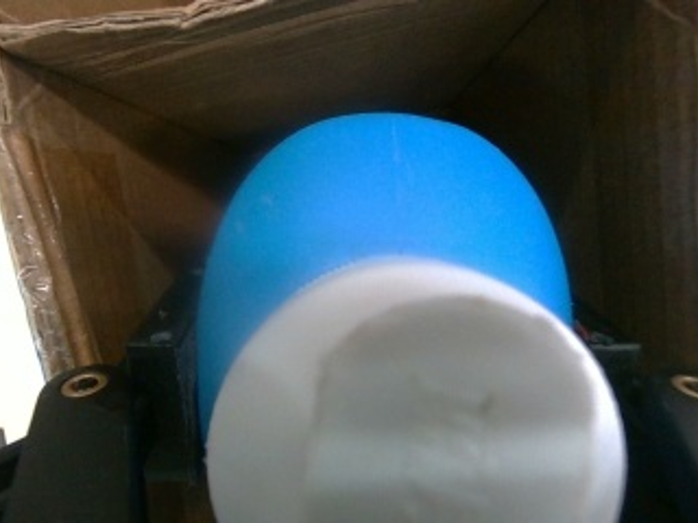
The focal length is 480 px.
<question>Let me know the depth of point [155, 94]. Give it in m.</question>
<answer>Around 0.094 meters</answer>
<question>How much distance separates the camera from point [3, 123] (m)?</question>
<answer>Around 0.063 meters</answer>
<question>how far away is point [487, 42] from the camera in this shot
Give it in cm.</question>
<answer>Around 11.0 centimeters</answer>
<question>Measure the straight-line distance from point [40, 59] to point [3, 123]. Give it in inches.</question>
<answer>Around 0.5 inches</answer>
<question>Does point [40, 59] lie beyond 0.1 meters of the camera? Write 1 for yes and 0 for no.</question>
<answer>0</answer>
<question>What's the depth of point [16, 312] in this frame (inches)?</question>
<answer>Around 10.1 inches</answer>
